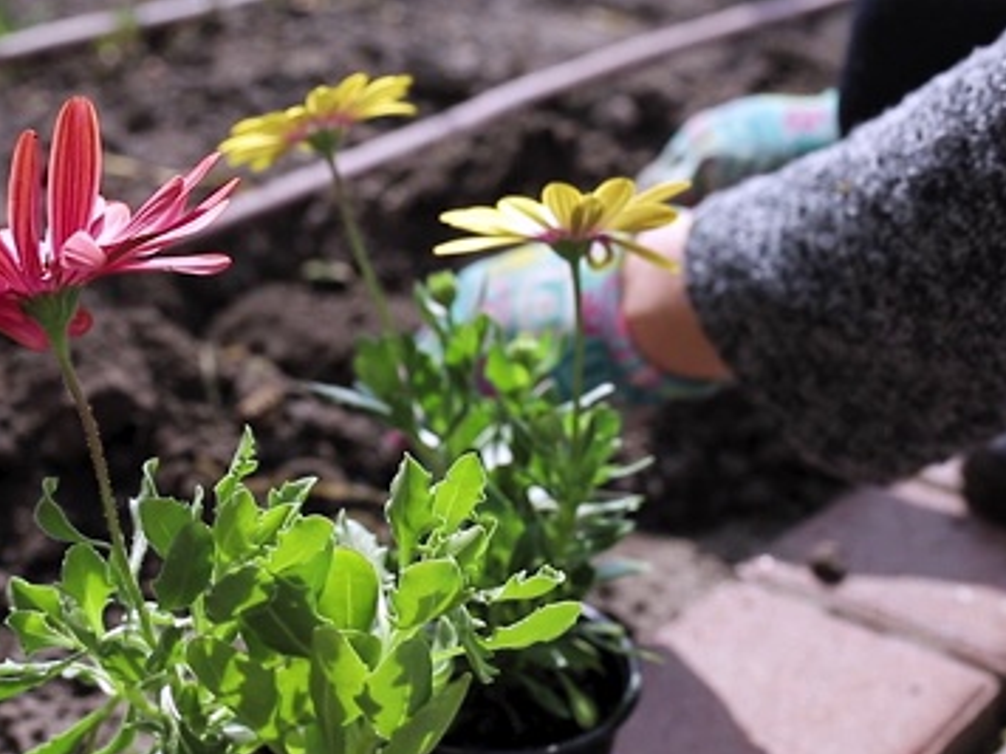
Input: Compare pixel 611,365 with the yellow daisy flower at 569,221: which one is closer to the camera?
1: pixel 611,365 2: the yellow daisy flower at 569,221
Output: 2
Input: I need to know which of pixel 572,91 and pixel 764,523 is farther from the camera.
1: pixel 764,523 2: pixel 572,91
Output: 2
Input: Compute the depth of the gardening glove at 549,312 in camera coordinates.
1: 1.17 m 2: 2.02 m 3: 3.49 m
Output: 1
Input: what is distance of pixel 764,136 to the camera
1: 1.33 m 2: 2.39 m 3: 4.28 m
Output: 1
